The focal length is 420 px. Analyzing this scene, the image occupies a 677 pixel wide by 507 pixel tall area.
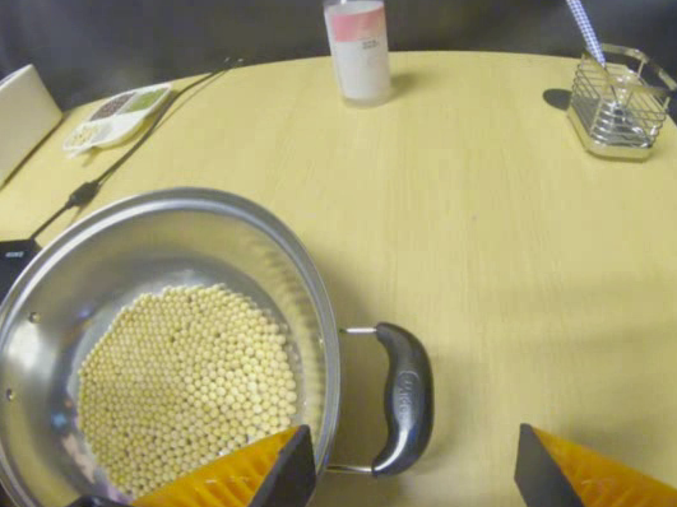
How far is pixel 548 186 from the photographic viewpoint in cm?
31.2

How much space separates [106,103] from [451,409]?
74.1 cm

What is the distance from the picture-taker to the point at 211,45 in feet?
1.879

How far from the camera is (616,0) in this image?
1.214ft

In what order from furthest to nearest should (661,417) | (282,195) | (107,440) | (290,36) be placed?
(290,36)
(282,195)
(107,440)
(661,417)

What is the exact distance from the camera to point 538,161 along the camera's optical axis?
1.099ft

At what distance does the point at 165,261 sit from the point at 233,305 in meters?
0.069

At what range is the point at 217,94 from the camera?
0.540 metres

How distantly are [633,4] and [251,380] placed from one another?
0.686 m

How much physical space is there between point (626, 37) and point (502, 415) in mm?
618

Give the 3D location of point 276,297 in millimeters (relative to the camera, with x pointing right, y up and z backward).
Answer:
(-40, -31, -255)

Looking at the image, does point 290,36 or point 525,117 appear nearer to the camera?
point 525,117

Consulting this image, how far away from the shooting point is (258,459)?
0.391 ft

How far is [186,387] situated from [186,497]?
16.9 centimetres

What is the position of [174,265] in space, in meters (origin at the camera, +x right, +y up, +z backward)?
(-0.126, -0.009, -0.293)

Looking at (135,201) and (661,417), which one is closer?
(661,417)

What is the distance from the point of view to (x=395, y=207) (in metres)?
0.326

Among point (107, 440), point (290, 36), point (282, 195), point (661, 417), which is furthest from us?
point (290, 36)

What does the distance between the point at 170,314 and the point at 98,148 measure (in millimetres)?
389

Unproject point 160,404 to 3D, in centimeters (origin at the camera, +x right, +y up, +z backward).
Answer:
(-12.7, -11.2, -24.3)

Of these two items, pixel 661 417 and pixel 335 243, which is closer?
pixel 661 417

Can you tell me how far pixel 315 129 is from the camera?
0.426m

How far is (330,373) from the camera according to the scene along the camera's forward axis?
17.3 cm
